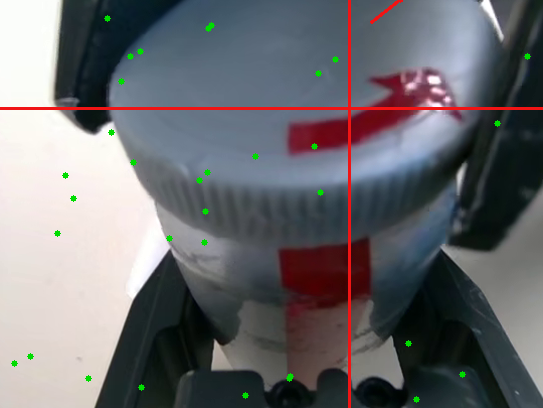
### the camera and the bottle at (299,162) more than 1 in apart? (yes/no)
yes

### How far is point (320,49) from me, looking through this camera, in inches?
approx. 2.4 in

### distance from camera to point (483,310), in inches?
approx. 3.2 in

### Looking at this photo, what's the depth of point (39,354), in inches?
approx. 9.0 in

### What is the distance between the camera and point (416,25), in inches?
approx. 2.5 in

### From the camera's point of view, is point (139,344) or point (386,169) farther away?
point (139,344)

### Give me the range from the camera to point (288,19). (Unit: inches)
approx. 2.6 in

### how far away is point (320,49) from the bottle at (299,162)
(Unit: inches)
approx. 0.9 in

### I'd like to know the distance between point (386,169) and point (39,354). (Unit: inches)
approx. 9.9 in

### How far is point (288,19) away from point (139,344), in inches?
approx. 2.6 in

